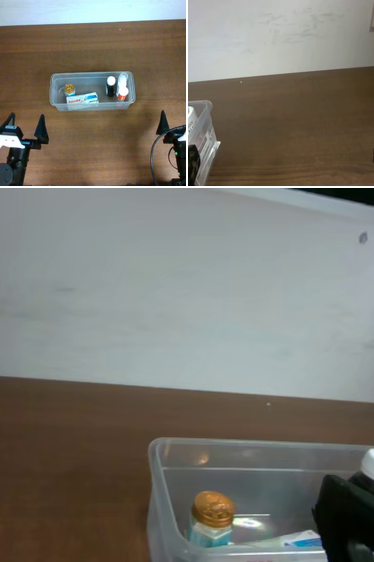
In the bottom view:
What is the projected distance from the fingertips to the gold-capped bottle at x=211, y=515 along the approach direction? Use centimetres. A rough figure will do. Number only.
15
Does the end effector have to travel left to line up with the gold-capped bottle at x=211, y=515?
No
